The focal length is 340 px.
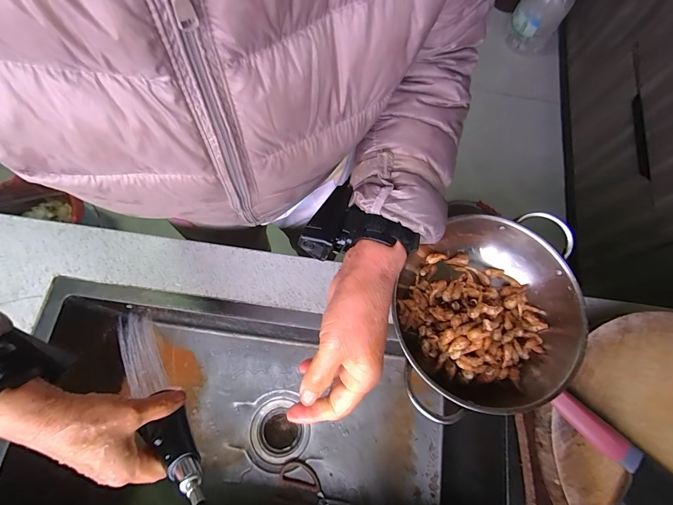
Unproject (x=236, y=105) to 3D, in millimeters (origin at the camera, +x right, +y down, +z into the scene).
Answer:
(-51, -74, 170)

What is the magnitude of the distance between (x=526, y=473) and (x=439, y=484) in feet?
0.79

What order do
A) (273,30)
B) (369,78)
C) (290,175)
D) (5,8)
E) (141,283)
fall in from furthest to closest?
(141,283) > (290,175) > (369,78) > (273,30) > (5,8)

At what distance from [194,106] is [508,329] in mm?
466

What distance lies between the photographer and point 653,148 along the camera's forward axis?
42.35 inches

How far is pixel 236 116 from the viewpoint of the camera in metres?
0.17

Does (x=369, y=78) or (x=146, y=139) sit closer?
(x=146, y=139)

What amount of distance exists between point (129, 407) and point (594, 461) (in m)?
0.52

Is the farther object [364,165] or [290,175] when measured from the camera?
[364,165]

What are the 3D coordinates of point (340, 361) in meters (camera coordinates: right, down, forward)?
(0.003, 0.083, 0.257)

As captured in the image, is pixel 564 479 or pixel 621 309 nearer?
pixel 564 479

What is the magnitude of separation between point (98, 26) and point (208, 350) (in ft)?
2.08

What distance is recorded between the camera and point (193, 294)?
48.7cm

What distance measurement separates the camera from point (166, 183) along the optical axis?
0.651 ft

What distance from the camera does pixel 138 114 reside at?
15.6 cm

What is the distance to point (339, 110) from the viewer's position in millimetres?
203

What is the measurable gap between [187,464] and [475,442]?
0.50 metres

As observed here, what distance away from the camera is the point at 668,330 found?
0.46 meters

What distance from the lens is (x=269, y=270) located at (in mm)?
499

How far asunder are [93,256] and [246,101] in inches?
18.14

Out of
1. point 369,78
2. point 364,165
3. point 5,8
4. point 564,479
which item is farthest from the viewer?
point 564,479

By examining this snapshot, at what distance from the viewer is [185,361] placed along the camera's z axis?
2.154ft

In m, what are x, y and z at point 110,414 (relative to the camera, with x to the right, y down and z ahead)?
(-0.201, 0.144, 0.297)
